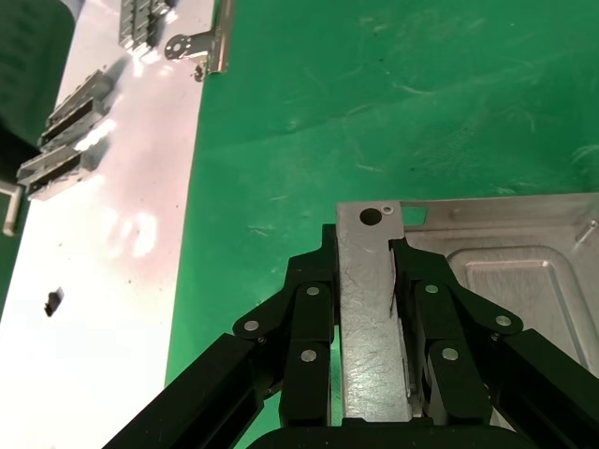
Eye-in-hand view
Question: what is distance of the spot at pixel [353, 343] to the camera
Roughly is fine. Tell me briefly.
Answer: Somewhere near 5 in.

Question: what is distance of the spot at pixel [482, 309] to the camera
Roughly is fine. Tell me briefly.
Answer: Somewhere near 4 in.

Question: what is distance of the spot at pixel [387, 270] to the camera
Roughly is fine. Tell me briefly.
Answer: Somewhere near 5 in.

